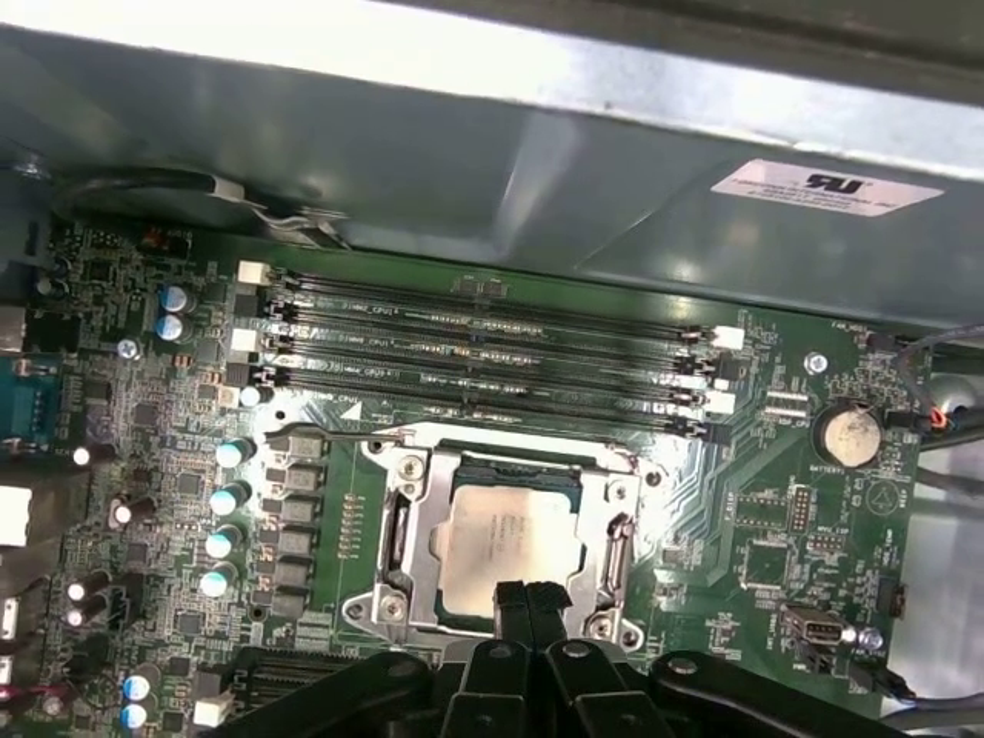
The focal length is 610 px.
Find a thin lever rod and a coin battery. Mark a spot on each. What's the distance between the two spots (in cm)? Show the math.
Thin lever rod: pixel (331, 438), depth ≈ 20.0 cm
Coin battery: pixel (846, 435), depth ≈ 20.6 cm
Offset in the image plane ≈ 17.4 cm
Depth offset = 20.6 − 20.0 = 0.6 cm
Distance = √(offset in the image plane² + depth offset²) = √(17.4² + 0.6²) = 17.4 cm
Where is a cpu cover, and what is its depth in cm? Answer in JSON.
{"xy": [403, 515], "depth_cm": 19.8}
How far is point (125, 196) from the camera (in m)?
0.16
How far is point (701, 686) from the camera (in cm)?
10.2
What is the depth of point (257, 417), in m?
0.20
